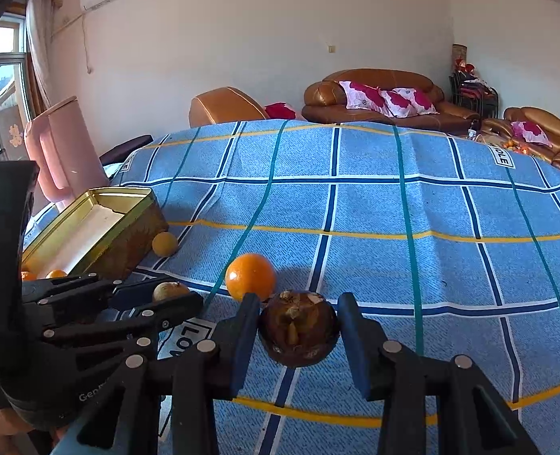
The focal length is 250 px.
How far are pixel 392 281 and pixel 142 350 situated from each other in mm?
170

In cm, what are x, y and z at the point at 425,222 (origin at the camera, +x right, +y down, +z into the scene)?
(13.9, -0.6, 20.7)

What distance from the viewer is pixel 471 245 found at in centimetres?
17.8

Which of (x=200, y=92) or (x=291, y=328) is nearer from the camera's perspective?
(x=291, y=328)

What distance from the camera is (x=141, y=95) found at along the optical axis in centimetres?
185.2

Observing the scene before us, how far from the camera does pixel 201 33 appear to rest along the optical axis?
5.613 ft

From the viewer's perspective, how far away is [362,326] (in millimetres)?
87

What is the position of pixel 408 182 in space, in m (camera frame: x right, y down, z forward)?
(0.140, -0.051, 0.242)

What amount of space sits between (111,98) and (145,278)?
2514 millimetres

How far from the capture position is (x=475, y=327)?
4.78 inches

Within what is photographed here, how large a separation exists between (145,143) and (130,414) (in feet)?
7.03

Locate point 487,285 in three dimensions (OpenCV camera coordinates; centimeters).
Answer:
(16.9, 4.6, 14.3)

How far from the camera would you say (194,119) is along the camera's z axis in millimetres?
1514

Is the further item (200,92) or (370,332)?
(200,92)

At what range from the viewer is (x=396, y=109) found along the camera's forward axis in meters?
1.99

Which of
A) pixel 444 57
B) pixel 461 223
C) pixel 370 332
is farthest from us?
pixel 444 57

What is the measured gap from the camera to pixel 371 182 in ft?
0.84

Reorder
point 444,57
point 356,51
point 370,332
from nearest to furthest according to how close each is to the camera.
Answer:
point 370,332
point 356,51
point 444,57

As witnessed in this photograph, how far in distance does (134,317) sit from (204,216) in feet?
0.58

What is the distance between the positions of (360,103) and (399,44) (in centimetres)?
154.4

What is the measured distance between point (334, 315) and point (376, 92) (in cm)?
251.3

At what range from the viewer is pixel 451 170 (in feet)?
0.76
